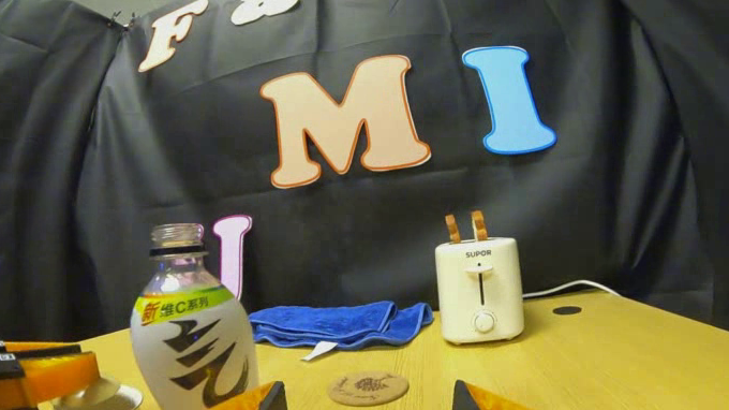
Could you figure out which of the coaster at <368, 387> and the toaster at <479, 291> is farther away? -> The toaster
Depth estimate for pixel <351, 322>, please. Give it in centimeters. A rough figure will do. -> 61 cm
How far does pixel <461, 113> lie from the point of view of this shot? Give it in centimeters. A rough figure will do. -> 73 cm
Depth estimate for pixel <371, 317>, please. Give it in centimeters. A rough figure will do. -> 62 cm
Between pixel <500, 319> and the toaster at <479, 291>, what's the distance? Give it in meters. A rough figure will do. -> 0.06 m
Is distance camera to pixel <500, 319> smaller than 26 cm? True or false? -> False
